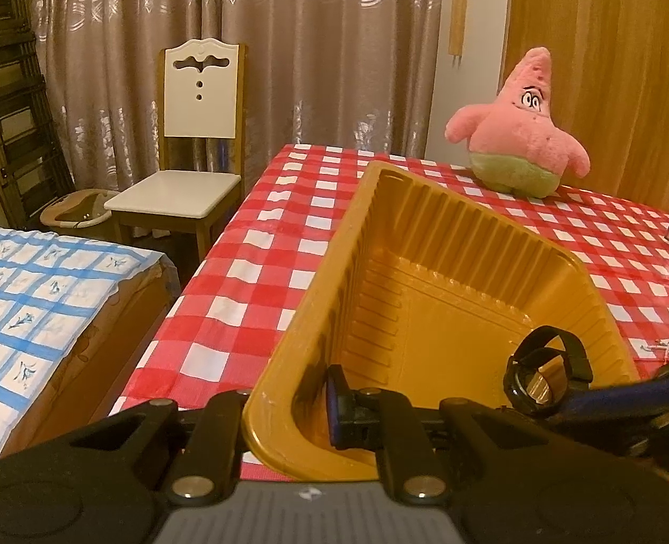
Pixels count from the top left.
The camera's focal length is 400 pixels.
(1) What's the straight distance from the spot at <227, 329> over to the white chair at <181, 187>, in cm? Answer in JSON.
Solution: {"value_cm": 121.9}
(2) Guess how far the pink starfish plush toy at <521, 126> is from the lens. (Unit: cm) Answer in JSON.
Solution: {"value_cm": 50.9}
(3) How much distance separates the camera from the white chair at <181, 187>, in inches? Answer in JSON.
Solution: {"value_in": 53.0}
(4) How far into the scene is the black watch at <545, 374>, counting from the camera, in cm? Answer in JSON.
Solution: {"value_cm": 22.8}
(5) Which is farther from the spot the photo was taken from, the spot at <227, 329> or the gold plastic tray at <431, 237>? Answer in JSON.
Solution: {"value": "gold plastic tray at <431, 237>"}
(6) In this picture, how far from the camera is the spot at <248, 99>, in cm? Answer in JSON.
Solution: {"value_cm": 143.5}
